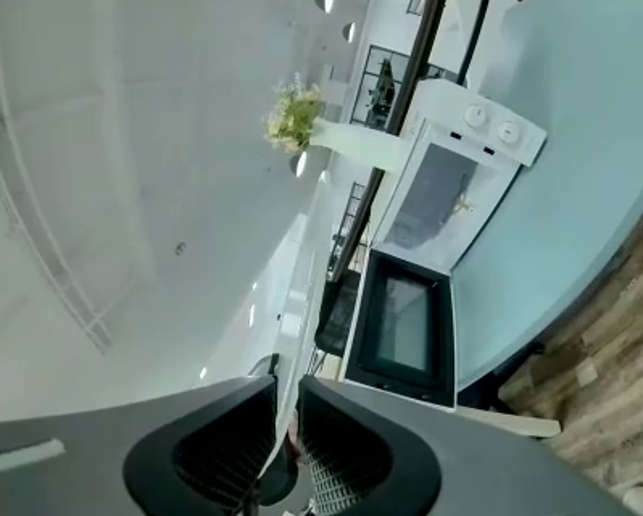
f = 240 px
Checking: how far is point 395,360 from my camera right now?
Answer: That's 46.4 centimeters.
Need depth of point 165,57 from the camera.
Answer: The depth is 200.5 centimeters.
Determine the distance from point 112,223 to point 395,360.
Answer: roughly 323.6 centimeters
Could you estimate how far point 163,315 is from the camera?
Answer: 302.5 centimeters or so.
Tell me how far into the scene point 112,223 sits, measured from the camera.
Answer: Close to 226.6 centimeters.
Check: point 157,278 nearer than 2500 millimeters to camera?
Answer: no
